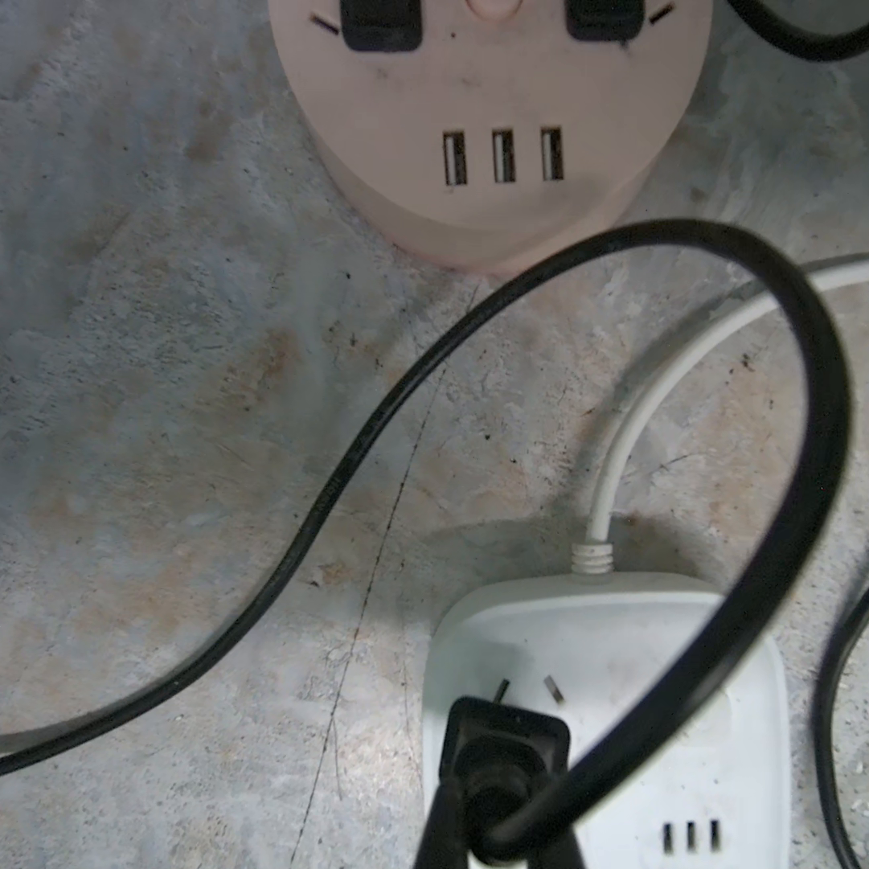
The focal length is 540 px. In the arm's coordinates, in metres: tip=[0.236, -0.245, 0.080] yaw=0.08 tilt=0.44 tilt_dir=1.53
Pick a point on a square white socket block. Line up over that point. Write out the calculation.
Square white socket block: pixel (580, 641)
Where the gripper would land: (488, 699)
Error right in the image ≈ 0.024 m
Error up in the image ≈ 0.013 m
Image right, in the arm's axes = (cos(yaw), sin(yaw)) = (cos(0.08), sin(0.08)) = (0.997, 0.080)
Image up, in the arm's axes = (-sin(yaw), cos(yaw)) = (-0.080, 0.997)
Move = error right * image right + error up * image up = 0.024 * (0.997, 0.080) + 0.013 * (-0.080, 0.997) = (0.023, 0.015) m
New position = tip + move = (0.236, -0.245) + (0.023, 0.015) = (0.259, -0.230) m
Distance to move = sqrt(0.023^2 + 0.015^2) = 0.027 m
Lined up to begin with (within 0.02 m)? 0.027 >= 0.02, so no
